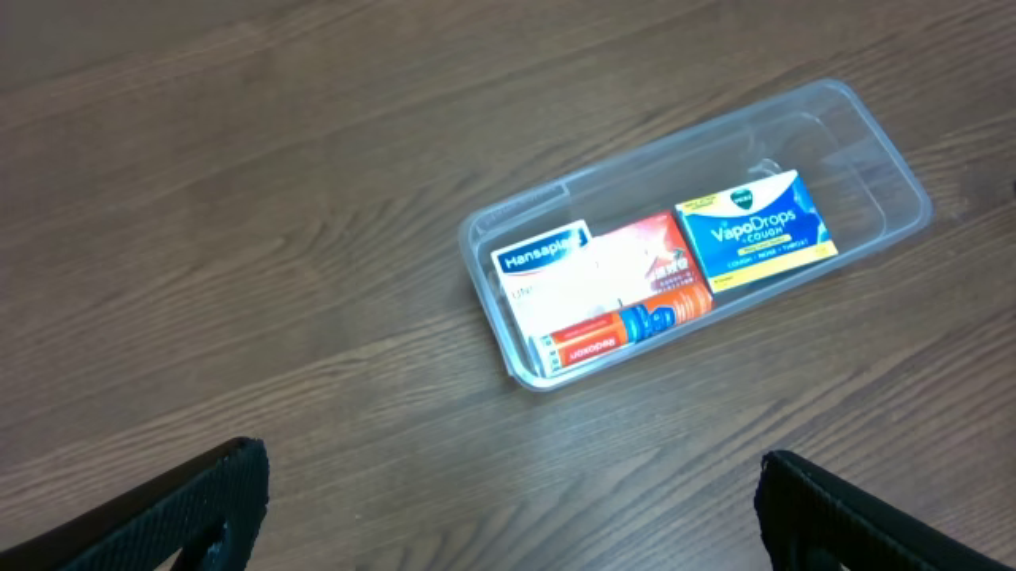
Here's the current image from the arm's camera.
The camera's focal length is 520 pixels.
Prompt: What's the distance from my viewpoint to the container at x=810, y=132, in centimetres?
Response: 45.5cm.

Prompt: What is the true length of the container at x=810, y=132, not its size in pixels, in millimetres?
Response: 320mm.

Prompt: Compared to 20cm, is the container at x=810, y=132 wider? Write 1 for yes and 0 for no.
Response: 0

